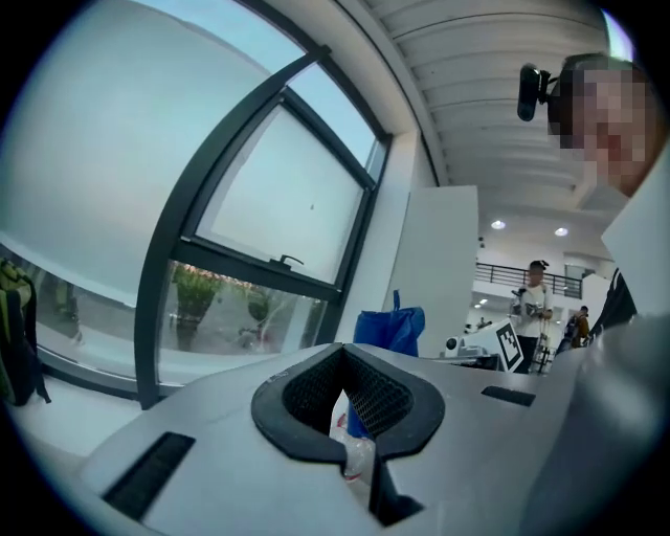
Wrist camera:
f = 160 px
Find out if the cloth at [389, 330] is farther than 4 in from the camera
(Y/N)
Y
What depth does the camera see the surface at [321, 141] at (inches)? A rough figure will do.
32 in
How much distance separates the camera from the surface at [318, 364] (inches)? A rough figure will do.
3 in
